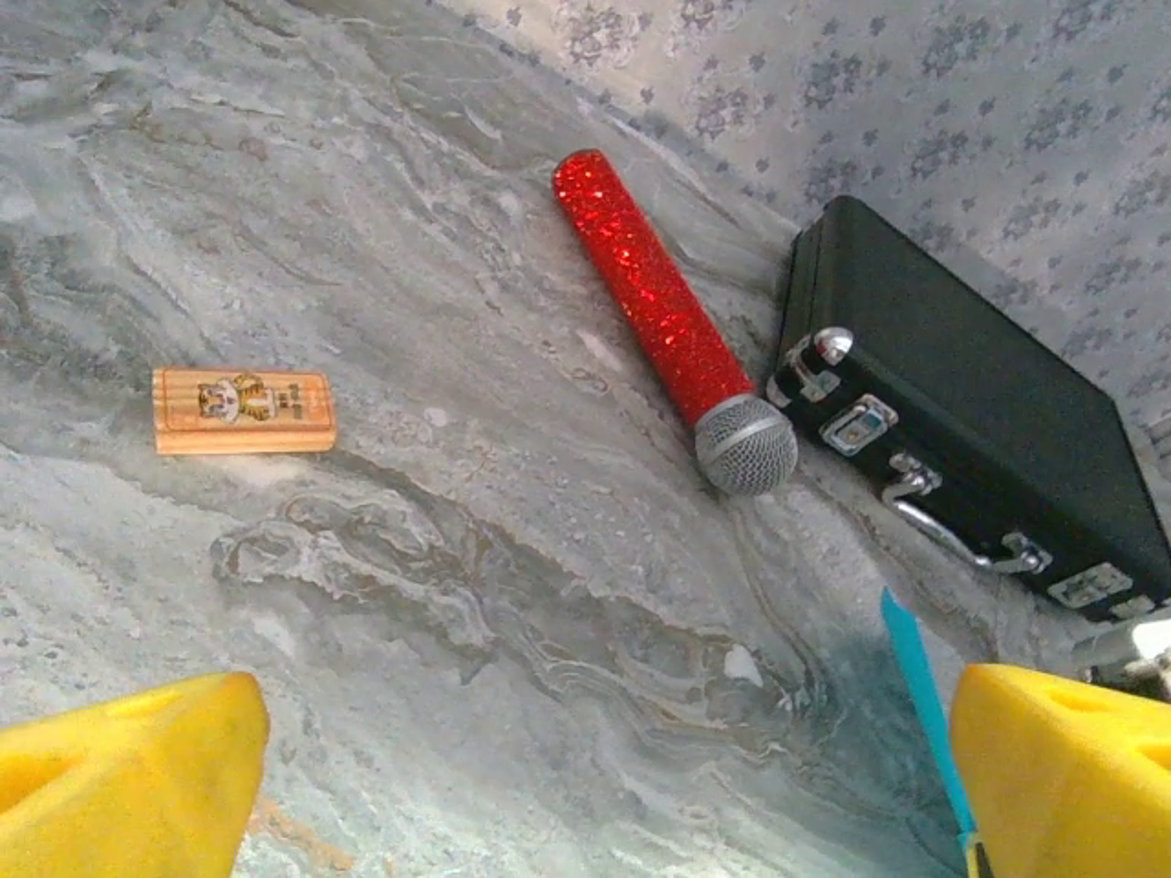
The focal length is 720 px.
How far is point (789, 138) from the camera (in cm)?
58.4
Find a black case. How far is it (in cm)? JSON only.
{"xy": [981, 438], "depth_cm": 41.5}
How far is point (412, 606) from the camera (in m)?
0.269
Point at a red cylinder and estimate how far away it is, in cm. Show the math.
Position in the image: (701, 374)
Endpoints: (616, 300), (675, 266)
Size in the image = sqrt((675 - 616)**2 + (300 - 266)**2) = 68 px
Actual size ~ 3.8 cm
Distance from the camera = focal length * actual size / size in the image = 720 * 3.8 / 68 = 40.2 cm
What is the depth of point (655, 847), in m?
0.265
